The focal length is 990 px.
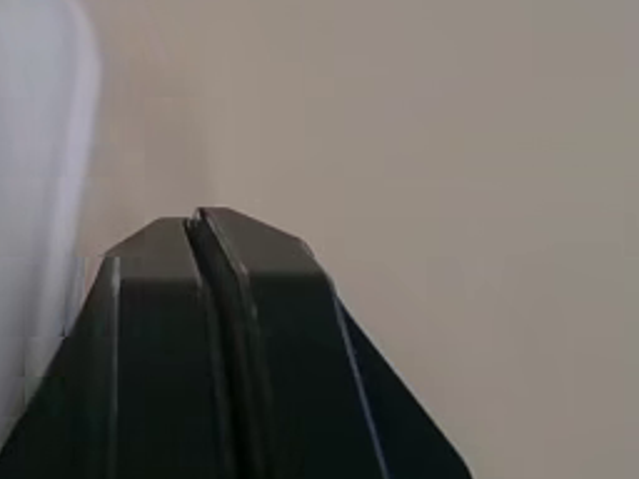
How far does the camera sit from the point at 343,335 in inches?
2.78

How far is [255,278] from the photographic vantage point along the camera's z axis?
2.82 inches

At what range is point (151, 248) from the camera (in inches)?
3.14

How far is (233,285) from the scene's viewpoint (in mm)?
71

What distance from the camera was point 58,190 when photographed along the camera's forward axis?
9.1 cm

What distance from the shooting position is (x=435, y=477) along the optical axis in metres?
0.065

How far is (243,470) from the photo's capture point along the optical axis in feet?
0.198

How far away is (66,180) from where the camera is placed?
0.092 meters
